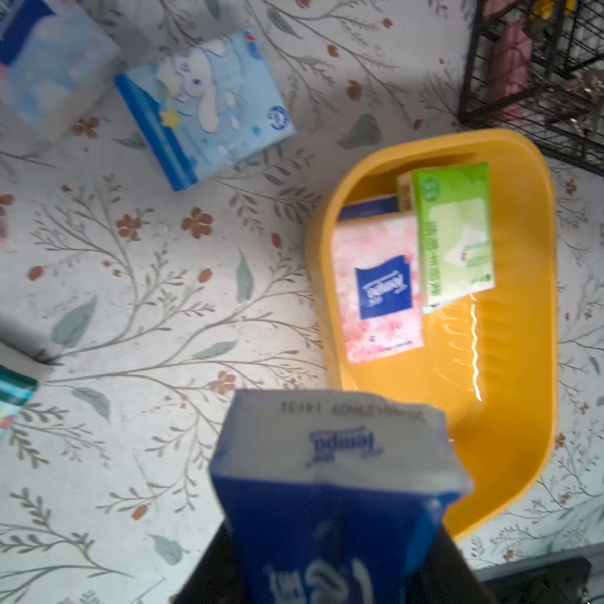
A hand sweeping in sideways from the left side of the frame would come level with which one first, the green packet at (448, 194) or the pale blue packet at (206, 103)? the pale blue packet
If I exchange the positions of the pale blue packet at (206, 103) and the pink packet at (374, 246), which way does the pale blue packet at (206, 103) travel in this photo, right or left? right
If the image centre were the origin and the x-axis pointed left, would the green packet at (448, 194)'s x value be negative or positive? negative
